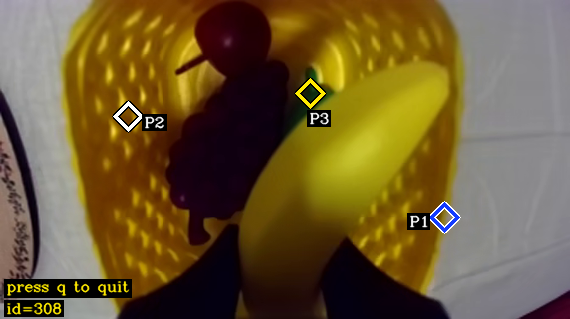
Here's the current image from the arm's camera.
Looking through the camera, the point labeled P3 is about 21.9cm away.
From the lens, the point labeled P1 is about 16.0cm away.
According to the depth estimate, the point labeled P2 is 16.1cm from the camera.
